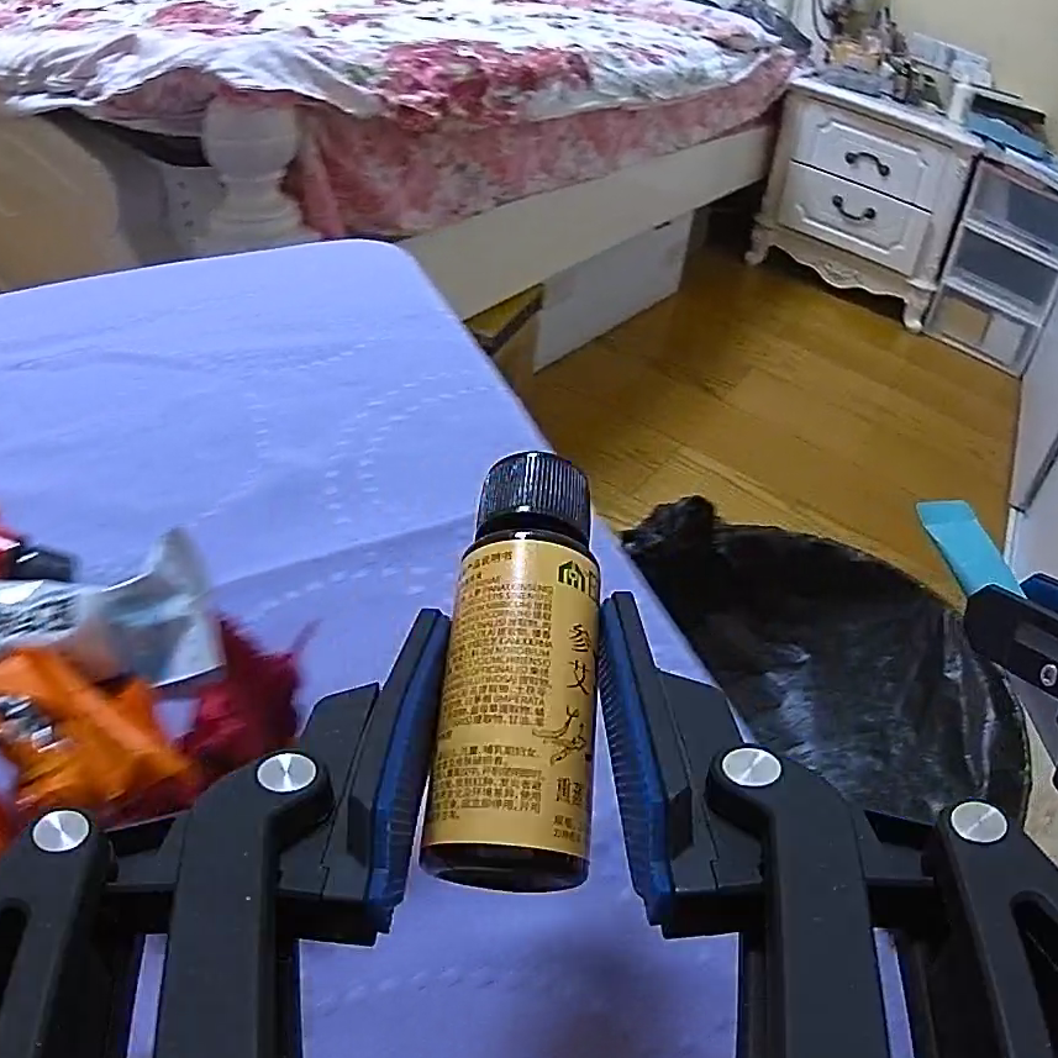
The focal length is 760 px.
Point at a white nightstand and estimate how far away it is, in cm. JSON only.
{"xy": [866, 188], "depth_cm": 172.9}
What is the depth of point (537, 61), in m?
0.952
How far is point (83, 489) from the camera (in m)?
0.251
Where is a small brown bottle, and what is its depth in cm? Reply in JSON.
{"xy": [515, 717], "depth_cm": 9.4}
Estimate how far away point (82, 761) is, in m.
0.138
